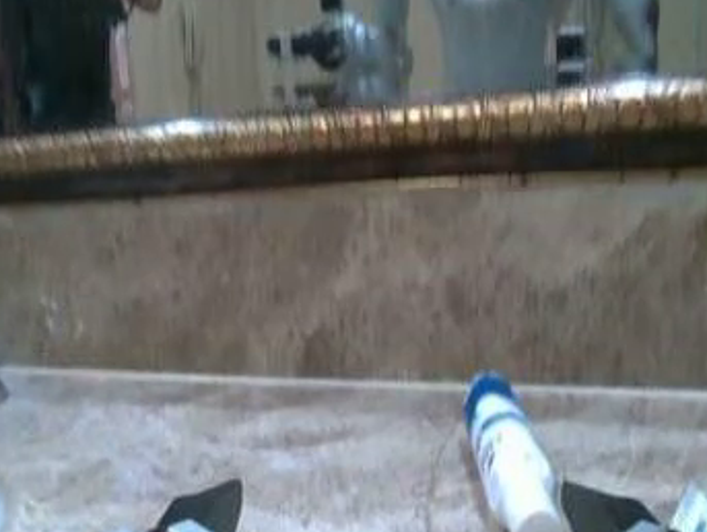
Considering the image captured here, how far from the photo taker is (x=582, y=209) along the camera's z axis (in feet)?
1.657

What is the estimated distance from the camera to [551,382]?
0.528m

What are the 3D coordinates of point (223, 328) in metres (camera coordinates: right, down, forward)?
(-0.119, 0.043, 0.617)

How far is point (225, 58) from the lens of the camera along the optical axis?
2781 millimetres

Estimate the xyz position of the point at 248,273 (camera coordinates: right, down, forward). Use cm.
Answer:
(-9.4, 0.5, 60.1)

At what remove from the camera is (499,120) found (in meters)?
0.507

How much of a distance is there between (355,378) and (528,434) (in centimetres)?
20.8

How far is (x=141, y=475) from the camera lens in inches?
19.35

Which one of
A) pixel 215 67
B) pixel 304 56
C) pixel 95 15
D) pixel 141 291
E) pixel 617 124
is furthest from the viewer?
pixel 215 67

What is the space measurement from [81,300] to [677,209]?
536 millimetres

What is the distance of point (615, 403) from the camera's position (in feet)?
1.635

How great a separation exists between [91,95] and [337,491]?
1.476 meters

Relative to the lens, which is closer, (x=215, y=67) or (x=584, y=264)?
(x=584, y=264)

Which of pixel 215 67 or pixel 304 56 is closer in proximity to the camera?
pixel 304 56

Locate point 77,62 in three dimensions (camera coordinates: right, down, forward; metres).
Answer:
(-0.672, -0.370, 1.651)

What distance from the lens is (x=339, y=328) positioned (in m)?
0.581

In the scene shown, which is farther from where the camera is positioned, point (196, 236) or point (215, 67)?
point (215, 67)

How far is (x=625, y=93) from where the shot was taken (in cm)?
47.6

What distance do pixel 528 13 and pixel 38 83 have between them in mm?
1119

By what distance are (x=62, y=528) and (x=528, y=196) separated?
1.231ft

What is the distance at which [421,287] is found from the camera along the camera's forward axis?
553mm

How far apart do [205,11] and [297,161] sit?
89.38 inches

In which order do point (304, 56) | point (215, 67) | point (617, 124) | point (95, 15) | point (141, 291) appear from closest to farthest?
point (617, 124), point (141, 291), point (304, 56), point (95, 15), point (215, 67)
